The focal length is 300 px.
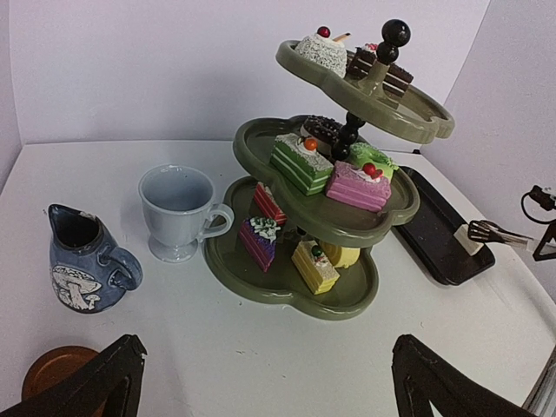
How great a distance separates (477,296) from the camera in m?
0.44

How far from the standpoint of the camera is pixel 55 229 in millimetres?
235

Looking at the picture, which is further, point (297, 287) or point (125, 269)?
point (297, 287)

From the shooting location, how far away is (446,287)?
1.456 ft

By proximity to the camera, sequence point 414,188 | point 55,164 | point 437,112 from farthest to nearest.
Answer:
1. point 55,164
2. point 414,188
3. point 437,112

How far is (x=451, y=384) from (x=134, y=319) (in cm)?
30.2

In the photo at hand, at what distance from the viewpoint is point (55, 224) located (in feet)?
0.79

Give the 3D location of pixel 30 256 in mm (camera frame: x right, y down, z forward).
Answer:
(-299, 66, 284)

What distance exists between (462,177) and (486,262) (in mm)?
388

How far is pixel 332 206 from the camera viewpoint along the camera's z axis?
0.990 feet

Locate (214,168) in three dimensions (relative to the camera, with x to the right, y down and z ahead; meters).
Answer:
(-0.099, -0.062, 0.524)

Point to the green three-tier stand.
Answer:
[287,300]

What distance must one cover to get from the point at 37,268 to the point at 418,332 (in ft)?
1.67

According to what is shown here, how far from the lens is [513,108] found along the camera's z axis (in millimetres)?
621

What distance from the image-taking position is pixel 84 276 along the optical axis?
9.48 inches

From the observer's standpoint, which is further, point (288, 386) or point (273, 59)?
point (273, 59)

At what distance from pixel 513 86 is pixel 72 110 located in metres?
1.10

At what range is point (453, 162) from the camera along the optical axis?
0.84 meters
